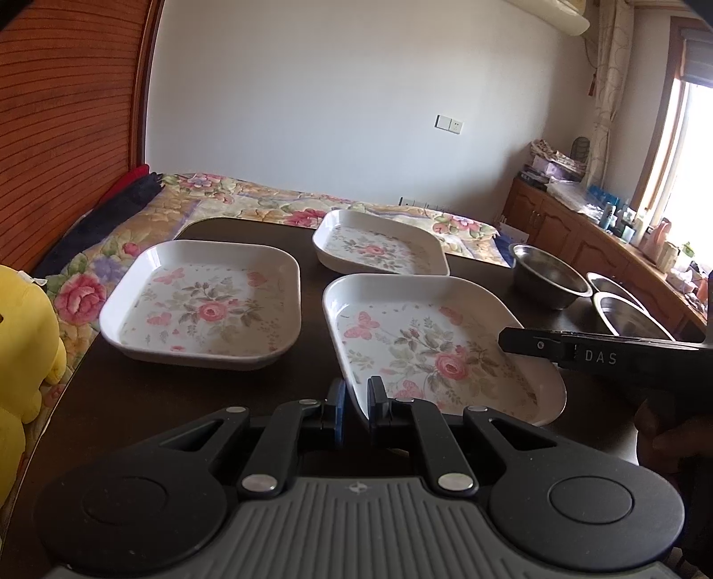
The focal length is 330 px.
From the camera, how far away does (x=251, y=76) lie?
4.900 ft

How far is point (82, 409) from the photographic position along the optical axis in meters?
0.142

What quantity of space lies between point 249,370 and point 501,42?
233.6cm

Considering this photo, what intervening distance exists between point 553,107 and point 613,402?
2345 mm

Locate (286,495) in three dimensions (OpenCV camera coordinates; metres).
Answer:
(-0.014, 0.036, 0.056)

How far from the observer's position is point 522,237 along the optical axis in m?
1.896

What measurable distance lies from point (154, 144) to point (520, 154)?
2.422 m

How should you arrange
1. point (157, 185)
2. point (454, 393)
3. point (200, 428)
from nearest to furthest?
point (200, 428), point (454, 393), point (157, 185)

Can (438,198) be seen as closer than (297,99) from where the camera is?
No

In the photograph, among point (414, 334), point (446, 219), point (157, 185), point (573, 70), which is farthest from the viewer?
point (573, 70)

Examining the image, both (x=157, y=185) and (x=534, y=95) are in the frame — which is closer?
(x=157, y=185)

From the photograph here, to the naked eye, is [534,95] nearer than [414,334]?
No

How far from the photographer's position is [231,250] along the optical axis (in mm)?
288

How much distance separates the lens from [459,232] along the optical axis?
1.302 m

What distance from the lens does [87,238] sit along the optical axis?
0.556m

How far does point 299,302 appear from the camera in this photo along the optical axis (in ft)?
0.800

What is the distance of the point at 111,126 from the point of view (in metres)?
0.662

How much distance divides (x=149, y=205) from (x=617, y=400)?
1.138 meters

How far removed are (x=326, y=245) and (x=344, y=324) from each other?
17.0 cm

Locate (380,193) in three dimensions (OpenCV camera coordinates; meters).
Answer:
(0.119, -0.747, 2.034)

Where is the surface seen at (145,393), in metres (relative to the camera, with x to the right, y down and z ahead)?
(-0.132, 0.050, 0.168)

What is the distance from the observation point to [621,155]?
1.411 m

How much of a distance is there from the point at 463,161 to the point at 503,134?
1.163 feet
